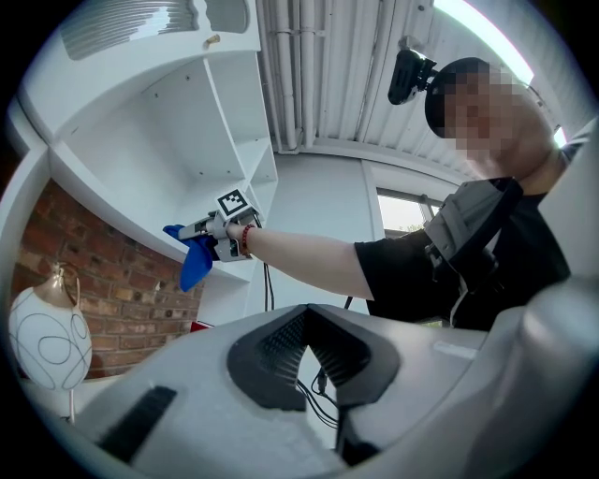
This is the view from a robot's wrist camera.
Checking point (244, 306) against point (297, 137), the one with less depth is point (244, 306).
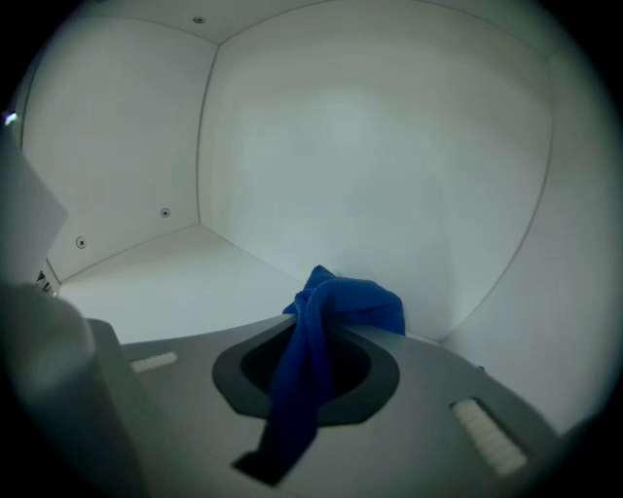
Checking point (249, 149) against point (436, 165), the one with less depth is point (436, 165).
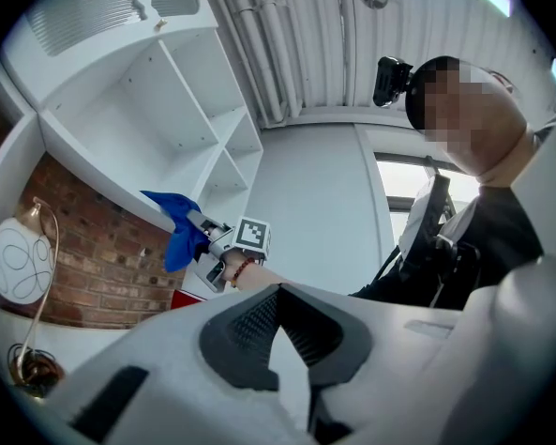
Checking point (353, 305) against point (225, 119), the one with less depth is point (353, 305).
